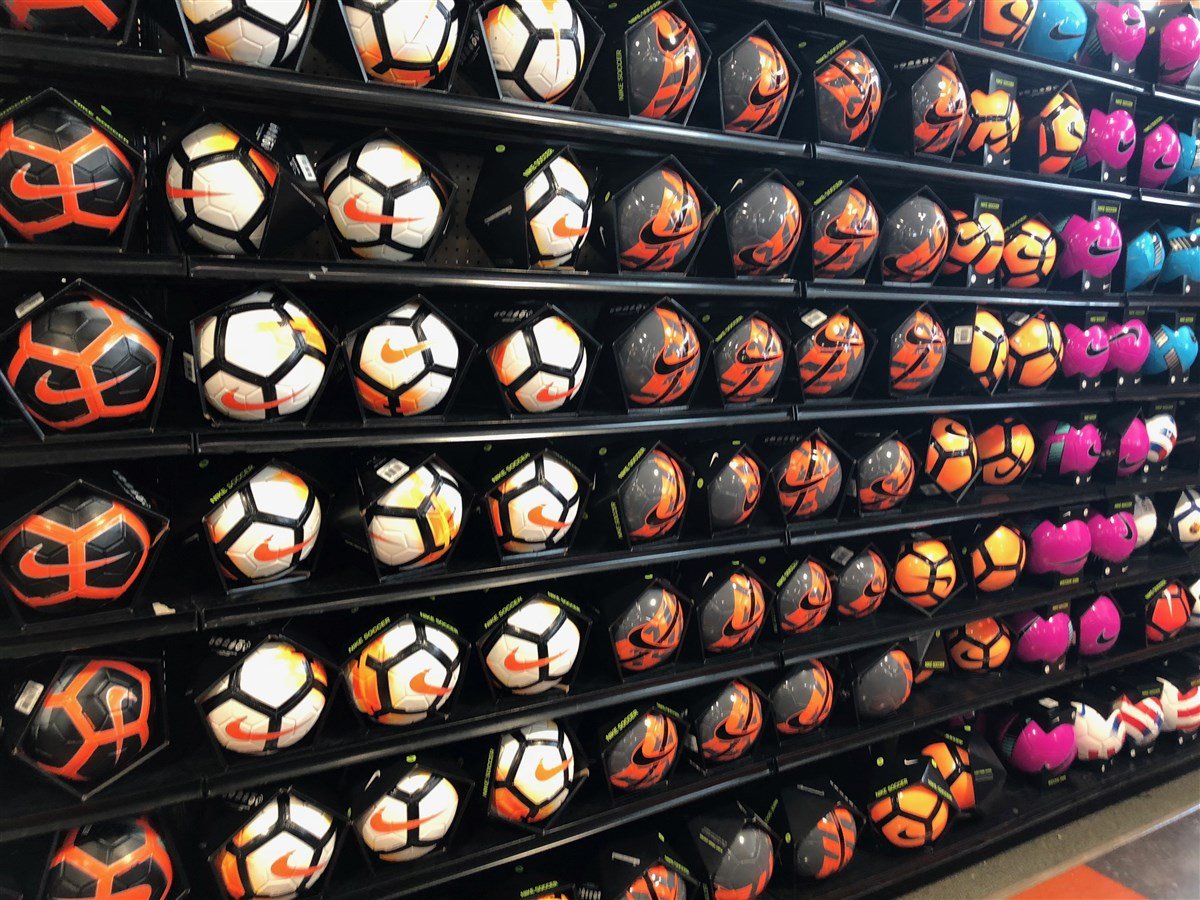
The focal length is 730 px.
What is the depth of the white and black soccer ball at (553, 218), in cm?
184.9
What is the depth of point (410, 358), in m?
1.74
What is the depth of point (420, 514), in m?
1.78
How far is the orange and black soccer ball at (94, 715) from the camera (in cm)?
153.9
